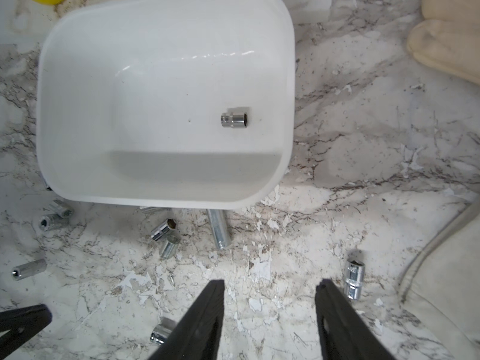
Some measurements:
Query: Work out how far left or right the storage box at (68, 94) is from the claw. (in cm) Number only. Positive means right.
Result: -20.8
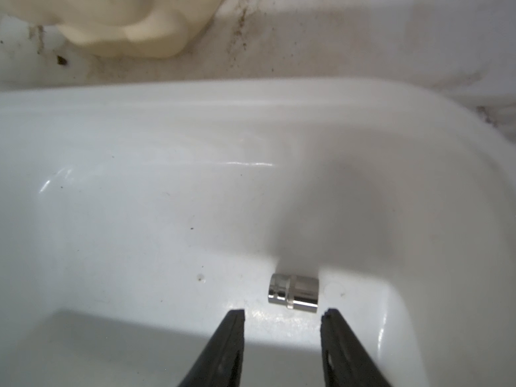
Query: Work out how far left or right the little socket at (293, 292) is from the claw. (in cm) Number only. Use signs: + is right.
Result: 0.8
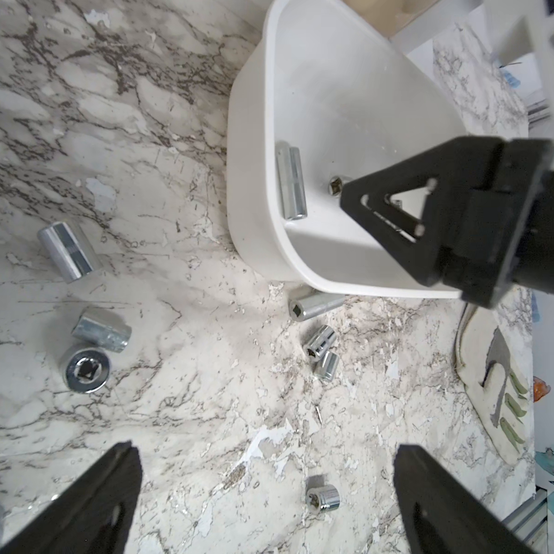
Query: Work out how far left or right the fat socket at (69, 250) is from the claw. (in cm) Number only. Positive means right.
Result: -9.0
